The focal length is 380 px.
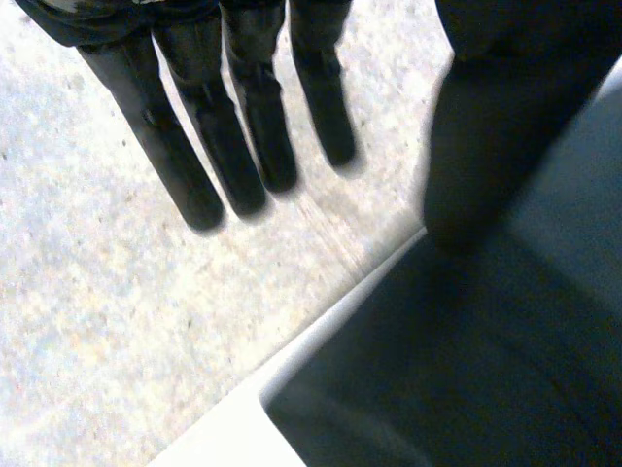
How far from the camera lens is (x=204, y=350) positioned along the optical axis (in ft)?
1.524

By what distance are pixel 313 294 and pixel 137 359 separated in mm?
225

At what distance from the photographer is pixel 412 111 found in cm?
55.4

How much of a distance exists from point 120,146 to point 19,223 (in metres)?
0.137

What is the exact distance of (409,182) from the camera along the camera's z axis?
1.799ft

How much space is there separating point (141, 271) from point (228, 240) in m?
0.108

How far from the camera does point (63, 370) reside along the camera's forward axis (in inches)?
16.71

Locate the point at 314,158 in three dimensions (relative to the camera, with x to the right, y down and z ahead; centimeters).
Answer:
(0.3, -10.5, 51.2)

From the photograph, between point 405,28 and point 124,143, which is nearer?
point 124,143

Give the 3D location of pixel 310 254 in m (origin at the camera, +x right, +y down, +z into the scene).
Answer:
(-0.002, 0.023, 0.505)

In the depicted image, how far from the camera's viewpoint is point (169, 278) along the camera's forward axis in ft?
1.501

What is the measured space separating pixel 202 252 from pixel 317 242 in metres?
0.147

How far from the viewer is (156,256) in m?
0.455

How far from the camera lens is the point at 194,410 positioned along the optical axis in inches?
18.02

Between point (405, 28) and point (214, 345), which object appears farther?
point (405, 28)

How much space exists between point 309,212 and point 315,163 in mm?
66

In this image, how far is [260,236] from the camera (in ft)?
1.603

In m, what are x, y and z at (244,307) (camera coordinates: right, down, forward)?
(-0.085, 0.089, 0.479)

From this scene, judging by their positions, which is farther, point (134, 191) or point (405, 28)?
point (405, 28)

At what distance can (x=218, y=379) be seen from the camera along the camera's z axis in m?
0.466
